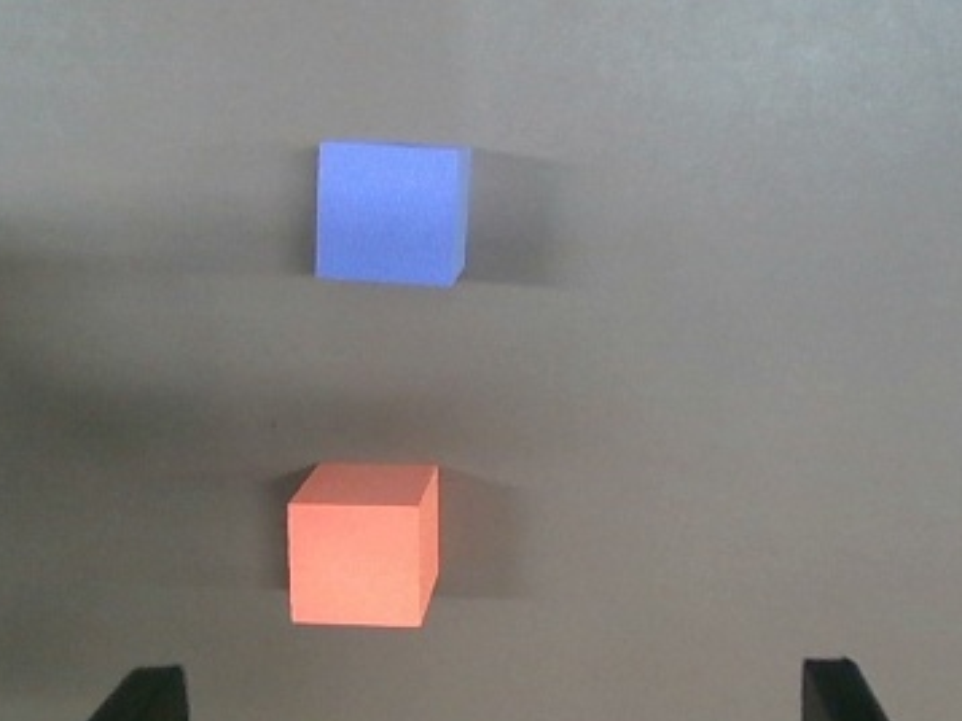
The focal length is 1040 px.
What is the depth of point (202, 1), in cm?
49.0
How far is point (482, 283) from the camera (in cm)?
51.6
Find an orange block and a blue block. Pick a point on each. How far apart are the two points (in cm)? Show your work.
Orange block: pixel (364, 520), depth ≈ 48.3 cm
Blue block: pixel (393, 203), depth ≈ 45.0 cm
Gap in the image plane ≈ 14.5 cm
Depth gap = 48.3 - 45.0 = 3.3 cm
Straight-line distance = √(gap in the image plane² + depth gap²) = √(14.5² + 3.3²) = 14.9 cm
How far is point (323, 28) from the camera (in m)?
0.49
